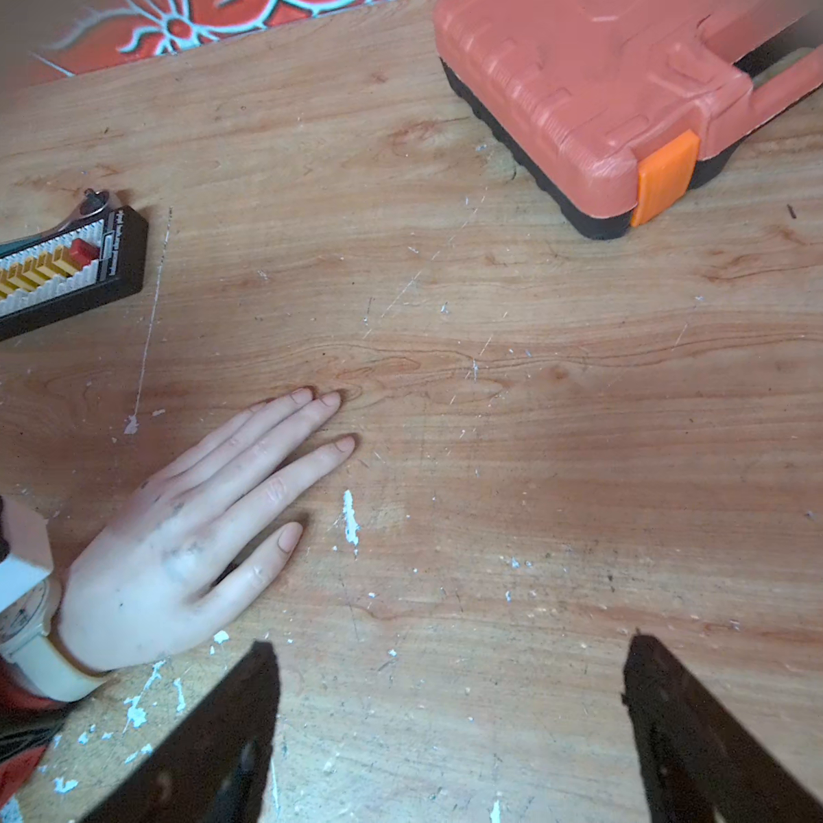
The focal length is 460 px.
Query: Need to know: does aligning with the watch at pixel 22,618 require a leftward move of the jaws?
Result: yes
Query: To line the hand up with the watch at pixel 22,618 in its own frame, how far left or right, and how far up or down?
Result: left by 20.7 centimetres / down by 9.8 centimetres
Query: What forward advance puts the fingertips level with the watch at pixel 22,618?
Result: 9.0 centimetres
